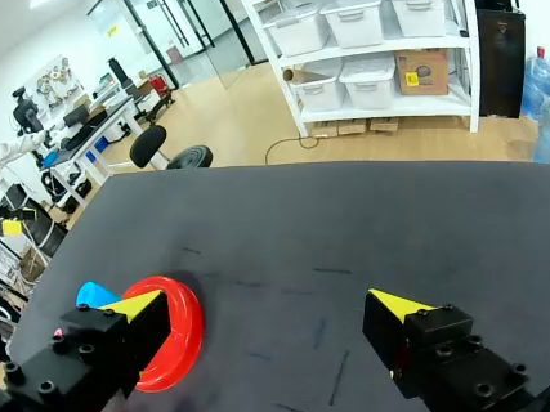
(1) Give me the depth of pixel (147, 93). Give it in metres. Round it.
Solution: about 3.47m
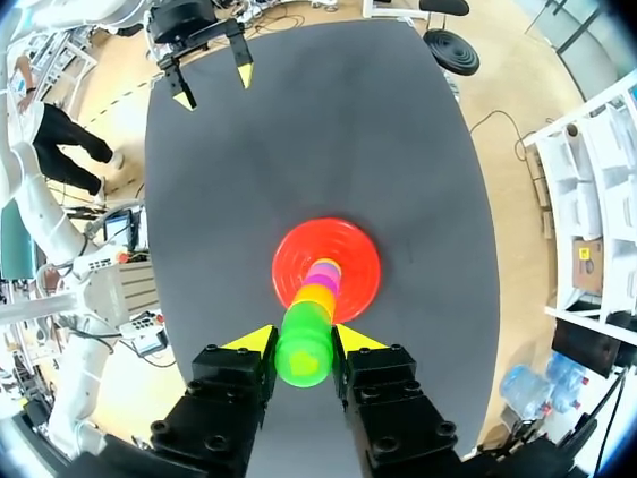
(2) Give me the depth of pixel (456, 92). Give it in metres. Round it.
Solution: about 1.07m
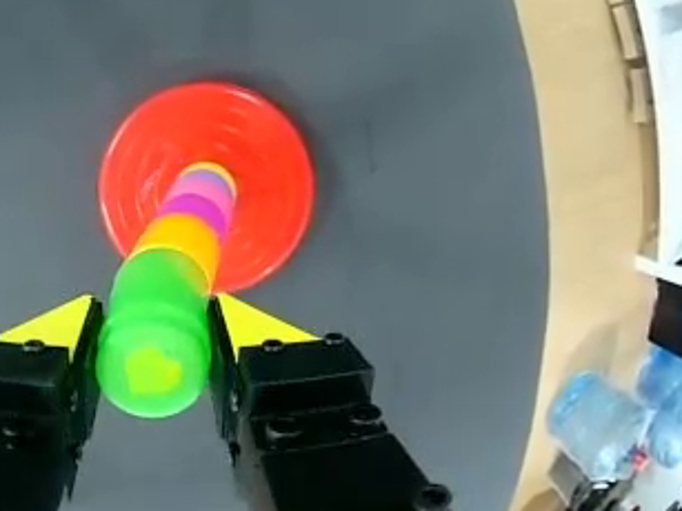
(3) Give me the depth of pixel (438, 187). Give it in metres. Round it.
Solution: about 0.41m
